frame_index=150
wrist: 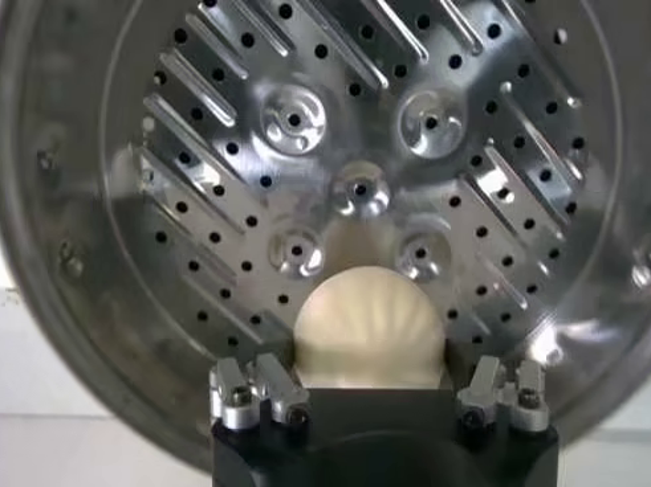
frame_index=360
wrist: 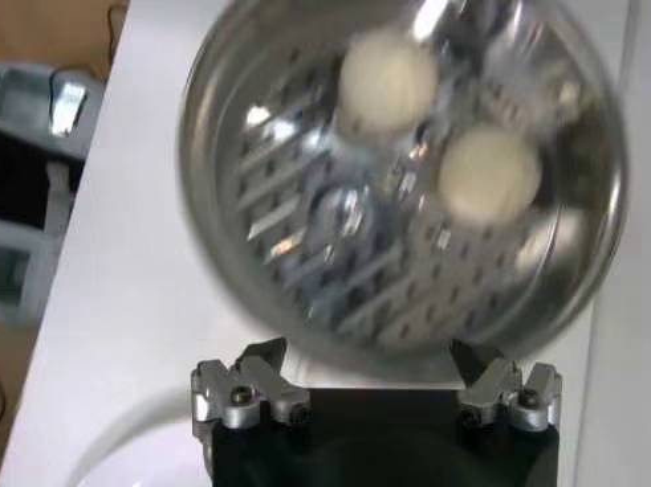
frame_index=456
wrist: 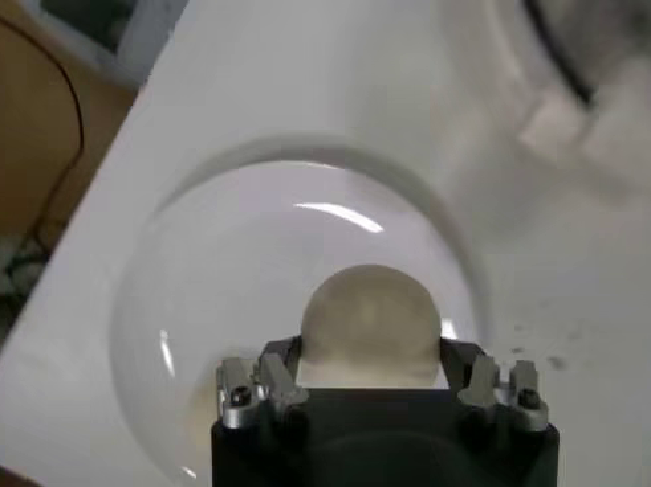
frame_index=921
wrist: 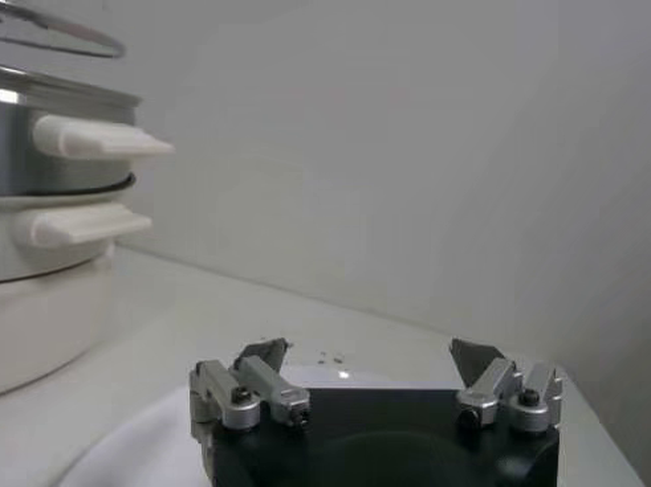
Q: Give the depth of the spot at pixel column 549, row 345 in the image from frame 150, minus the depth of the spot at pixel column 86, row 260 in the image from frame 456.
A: -6.0 in.
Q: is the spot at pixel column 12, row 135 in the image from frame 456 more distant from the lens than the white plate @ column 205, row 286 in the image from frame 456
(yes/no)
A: Yes.
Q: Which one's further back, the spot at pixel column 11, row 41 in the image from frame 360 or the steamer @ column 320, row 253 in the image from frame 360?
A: The spot at pixel column 11, row 41 in the image from frame 360.
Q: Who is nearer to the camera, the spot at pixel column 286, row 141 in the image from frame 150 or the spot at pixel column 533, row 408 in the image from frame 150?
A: The spot at pixel column 533, row 408 in the image from frame 150.
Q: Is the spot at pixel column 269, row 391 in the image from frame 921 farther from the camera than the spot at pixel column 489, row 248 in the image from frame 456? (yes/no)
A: No.
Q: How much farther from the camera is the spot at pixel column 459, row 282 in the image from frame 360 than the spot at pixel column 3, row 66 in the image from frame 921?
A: 3.6 in.
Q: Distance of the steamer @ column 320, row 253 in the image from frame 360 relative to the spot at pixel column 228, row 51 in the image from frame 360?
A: 6.1 in.
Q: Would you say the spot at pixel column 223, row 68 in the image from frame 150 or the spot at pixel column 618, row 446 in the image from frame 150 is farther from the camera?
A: The spot at pixel column 618, row 446 in the image from frame 150.
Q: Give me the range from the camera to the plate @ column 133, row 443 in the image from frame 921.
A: 10.8 in.
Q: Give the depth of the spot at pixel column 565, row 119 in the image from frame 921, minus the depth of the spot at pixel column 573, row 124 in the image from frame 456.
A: 10.2 in.
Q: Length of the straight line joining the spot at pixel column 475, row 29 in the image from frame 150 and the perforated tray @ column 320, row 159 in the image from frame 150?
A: 4.1 in.
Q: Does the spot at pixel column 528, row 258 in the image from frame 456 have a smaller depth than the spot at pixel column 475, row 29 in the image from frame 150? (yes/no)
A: No.
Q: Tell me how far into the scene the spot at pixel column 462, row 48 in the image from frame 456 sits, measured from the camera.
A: 14.8 in.
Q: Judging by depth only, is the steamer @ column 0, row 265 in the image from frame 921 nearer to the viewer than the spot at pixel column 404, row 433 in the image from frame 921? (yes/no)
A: No.
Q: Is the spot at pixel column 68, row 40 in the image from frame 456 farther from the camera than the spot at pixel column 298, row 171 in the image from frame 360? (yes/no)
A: Yes.
